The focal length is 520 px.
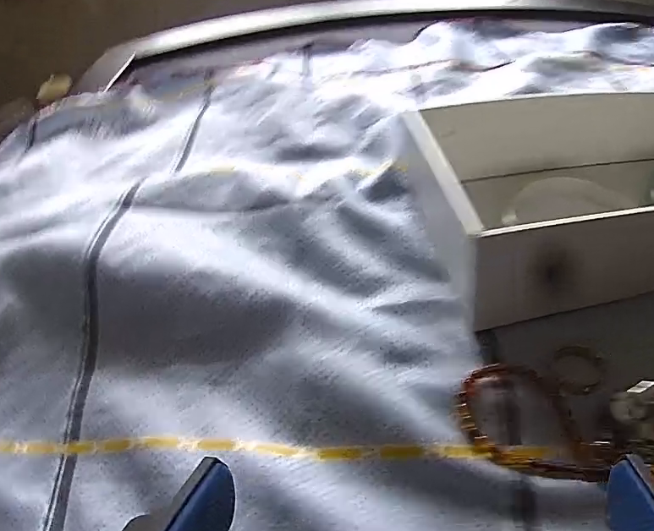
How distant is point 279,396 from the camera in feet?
0.565

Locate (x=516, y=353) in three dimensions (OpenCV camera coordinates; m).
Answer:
(0.067, 0.031, 0.174)

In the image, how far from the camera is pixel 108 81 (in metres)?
0.462

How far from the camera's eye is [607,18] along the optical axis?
0.462m

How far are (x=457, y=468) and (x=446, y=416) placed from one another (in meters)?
0.018

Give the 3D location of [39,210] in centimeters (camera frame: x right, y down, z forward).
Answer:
(-17.5, -3.7, 27.9)

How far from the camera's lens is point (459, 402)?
0.159 m

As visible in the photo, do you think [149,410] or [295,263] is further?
[295,263]

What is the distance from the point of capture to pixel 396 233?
0.225 m

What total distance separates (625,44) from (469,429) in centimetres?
43.5

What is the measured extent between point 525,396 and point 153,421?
0.131 meters

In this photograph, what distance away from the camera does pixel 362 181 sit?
0.830 feet

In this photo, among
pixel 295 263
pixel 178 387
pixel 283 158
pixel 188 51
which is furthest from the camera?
pixel 188 51

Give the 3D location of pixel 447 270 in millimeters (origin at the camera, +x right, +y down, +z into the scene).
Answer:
(47, 2, 199)

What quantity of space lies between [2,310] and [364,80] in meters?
0.285

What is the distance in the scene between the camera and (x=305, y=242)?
8.90 inches

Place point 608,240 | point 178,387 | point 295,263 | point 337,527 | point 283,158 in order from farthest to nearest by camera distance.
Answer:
point 283,158 > point 295,263 > point 178,387 > point 608,240 > point 337,527

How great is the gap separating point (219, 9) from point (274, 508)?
1277mm

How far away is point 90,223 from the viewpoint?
0.233 metres

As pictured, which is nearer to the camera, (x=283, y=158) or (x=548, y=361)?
(x=548, y=361)

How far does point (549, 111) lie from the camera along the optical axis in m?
0.227

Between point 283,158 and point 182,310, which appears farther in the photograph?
point 283,158

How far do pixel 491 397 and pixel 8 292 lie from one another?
21.8 cm
